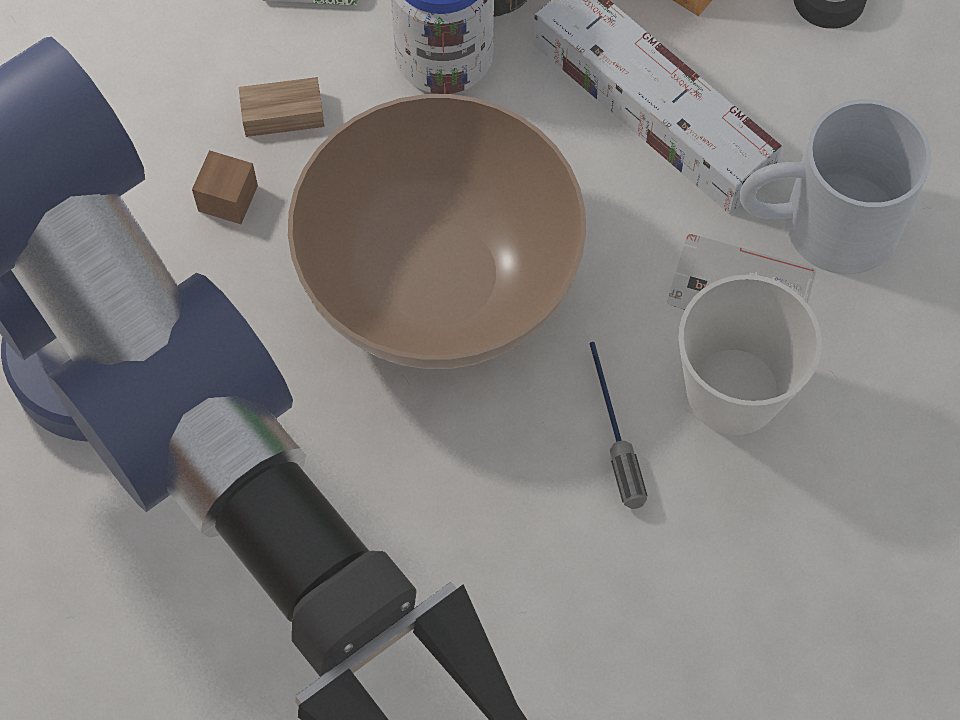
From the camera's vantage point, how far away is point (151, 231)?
1.266m

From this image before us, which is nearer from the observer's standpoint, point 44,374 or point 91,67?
point 44,374

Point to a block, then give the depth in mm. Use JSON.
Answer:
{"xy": [281, 107], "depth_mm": 1280}

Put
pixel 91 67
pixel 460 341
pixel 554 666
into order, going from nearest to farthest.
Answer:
pixel 554 666 → pixel 460 341 → pixel 91 67

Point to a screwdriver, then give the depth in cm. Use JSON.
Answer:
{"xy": [622, 453], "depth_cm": 118.8}

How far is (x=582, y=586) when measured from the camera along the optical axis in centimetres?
117.0

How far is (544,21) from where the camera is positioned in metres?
1.284

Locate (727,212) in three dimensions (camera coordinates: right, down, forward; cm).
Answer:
(16.3, -9.7, 127.0)

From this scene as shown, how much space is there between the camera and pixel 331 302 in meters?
1.209

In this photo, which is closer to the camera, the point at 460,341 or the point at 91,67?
the point at 460,341

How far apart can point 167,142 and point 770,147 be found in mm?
401

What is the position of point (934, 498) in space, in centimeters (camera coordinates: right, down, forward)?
(28.2, 8.6, 119.2)

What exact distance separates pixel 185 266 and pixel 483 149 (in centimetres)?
20.9

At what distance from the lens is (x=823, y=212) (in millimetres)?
1195

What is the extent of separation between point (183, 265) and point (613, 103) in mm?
305

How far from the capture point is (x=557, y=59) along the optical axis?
1308 mm

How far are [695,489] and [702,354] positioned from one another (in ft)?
0.285

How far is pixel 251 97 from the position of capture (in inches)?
50.51

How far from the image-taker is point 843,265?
1242 mm
